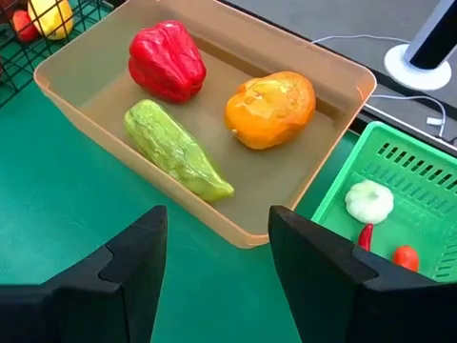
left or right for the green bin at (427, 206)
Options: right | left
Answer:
right
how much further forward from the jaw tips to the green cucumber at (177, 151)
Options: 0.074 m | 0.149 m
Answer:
0.149 m
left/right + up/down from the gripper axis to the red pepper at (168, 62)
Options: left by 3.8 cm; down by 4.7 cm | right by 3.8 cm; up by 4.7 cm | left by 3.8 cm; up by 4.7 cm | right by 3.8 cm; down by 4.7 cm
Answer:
left by 3.8 cm; up by 4.7 cm
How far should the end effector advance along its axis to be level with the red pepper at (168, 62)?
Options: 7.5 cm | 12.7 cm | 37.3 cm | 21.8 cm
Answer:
21.8 cm
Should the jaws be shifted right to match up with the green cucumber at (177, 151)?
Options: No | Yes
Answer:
No
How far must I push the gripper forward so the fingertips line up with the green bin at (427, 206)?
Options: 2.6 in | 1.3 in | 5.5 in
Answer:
5.5 in
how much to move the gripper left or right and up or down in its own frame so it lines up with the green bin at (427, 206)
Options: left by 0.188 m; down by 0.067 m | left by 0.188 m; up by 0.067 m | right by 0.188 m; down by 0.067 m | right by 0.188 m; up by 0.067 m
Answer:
right by 0.188 m; down by 0.067 m
